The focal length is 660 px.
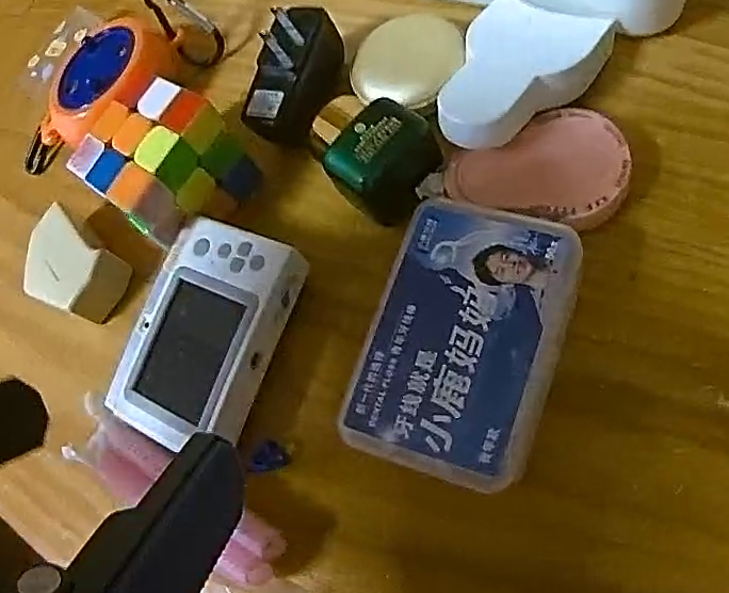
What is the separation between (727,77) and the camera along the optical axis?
26.3 centimetres

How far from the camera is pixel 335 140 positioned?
277mm

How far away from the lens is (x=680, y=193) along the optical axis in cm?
25.8

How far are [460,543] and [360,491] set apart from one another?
47 mm

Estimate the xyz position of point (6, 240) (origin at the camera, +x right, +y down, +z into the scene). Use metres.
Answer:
(-0.240, -0.031, 0.389)

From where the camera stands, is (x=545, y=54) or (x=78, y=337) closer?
(x=545, y=54)

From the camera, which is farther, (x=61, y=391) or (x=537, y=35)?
(x=61, y=391)

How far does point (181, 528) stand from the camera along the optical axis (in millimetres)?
94

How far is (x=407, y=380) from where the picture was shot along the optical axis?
0.243 m

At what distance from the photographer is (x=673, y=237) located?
0.254 m

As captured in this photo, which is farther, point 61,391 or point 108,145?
point 61,391

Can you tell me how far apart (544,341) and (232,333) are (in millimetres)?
126

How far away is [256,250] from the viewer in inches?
11.21

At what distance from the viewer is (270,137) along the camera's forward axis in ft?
1.023

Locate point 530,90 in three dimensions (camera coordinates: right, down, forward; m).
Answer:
(0.069, -0.089, 0.266)

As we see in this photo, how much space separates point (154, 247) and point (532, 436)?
21.9 centimetres

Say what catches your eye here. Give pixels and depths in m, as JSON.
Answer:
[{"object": "colour cube", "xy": [162, 157], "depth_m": 0.274}, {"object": "green box", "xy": [383, 153], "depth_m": 0.268}, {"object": "beige block", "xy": [71, 269], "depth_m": 0.305}, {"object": "blue card case", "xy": [465, 339], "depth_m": 0.240}, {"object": "black charger", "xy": [291, 74], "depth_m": 0.300}, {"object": "orange round tape", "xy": [92, 65], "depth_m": 0.336}]

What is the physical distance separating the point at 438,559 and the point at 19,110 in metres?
0.411
